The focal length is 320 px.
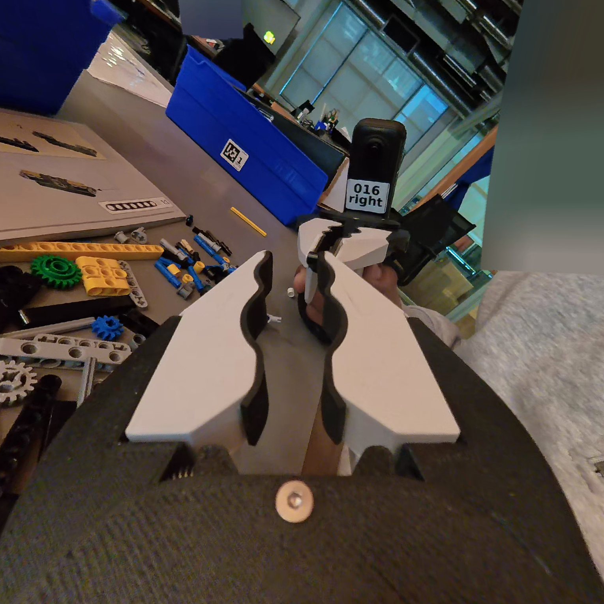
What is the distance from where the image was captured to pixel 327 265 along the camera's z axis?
122mm

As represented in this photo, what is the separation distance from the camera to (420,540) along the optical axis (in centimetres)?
4.8

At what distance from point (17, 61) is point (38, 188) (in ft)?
0.350

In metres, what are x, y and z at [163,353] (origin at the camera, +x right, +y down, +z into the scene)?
(-0.036, 0.013, 0.082)

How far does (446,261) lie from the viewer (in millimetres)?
4536

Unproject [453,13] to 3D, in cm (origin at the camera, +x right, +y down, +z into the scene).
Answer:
(177.9, -340.5, 356.8)

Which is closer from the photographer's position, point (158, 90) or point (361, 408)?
point (361, 408)

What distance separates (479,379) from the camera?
7.7 centimetres

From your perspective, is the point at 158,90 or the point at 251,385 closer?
the point at 251,385

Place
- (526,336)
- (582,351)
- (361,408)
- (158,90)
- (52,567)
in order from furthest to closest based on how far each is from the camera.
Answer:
(158,90), (526,336), (582,351), (361,408), (52,567)

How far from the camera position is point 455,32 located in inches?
150.05

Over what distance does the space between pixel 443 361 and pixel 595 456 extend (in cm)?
16.8

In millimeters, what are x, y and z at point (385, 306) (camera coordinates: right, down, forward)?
(26, 1, 99)

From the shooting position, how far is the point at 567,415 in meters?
0.200

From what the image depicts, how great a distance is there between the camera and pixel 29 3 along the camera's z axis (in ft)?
0.617

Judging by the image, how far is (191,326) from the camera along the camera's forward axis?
0.091 m

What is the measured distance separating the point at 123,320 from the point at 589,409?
273mm

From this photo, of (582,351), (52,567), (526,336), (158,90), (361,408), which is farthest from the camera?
(158,90)

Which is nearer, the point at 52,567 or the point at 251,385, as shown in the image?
the point at 52,567

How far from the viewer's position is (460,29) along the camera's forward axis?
3773mm

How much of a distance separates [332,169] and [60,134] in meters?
0.361

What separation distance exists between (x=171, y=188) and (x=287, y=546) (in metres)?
0.345

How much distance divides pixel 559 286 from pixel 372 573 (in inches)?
10.78
